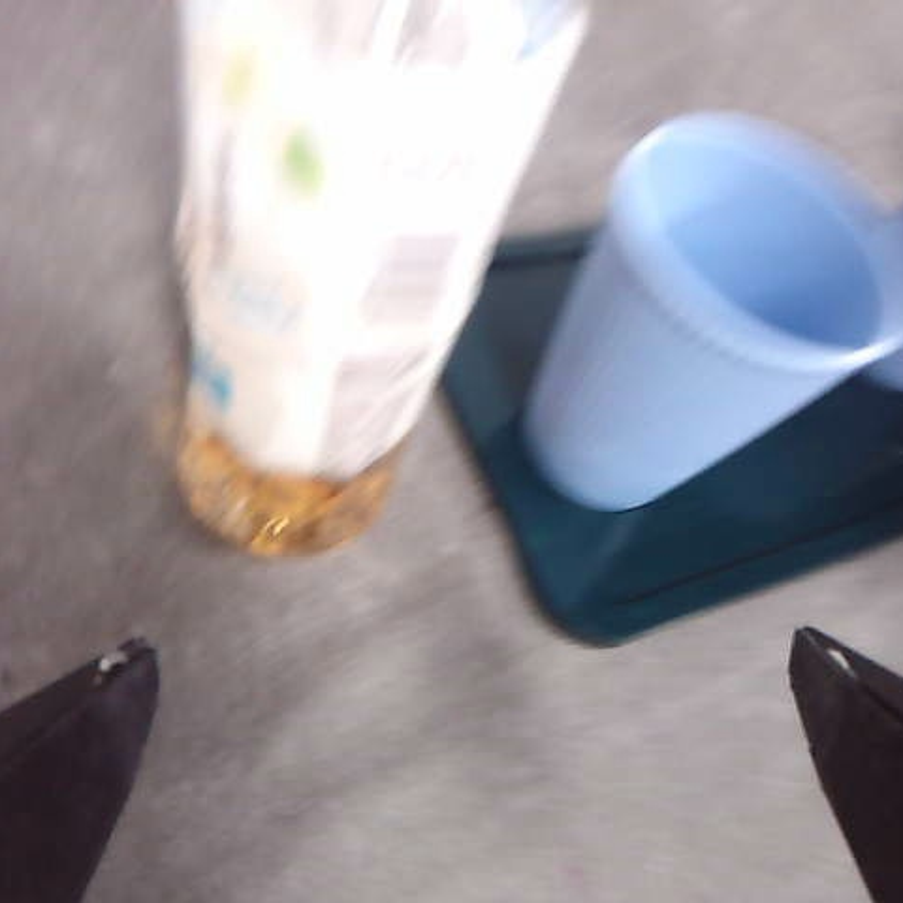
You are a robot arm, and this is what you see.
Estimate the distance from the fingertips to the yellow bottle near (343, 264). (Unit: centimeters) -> 7.2 centimeters from the fingertips.
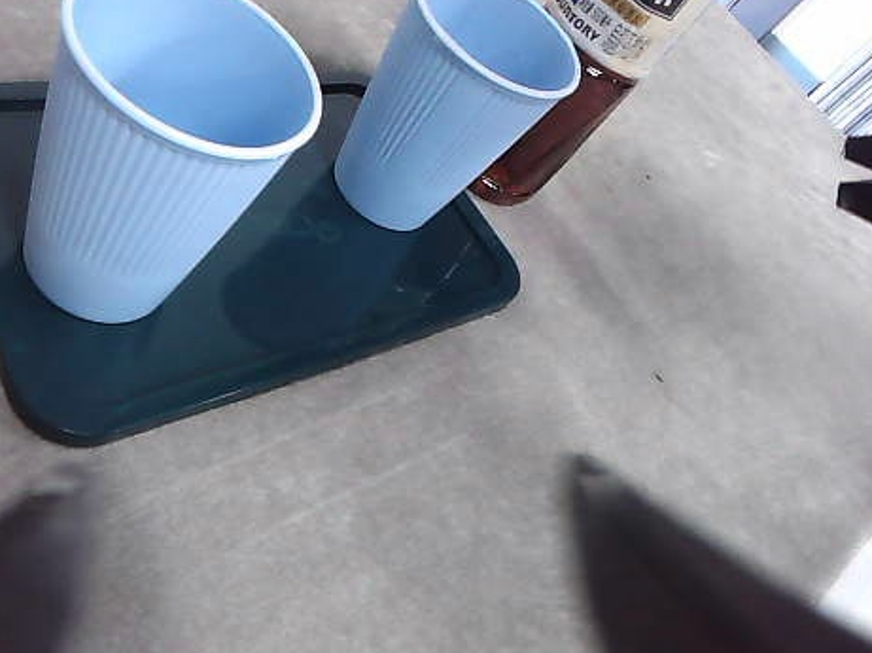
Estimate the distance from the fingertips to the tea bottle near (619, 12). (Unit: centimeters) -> 36.2 centimeters from the fingertips.
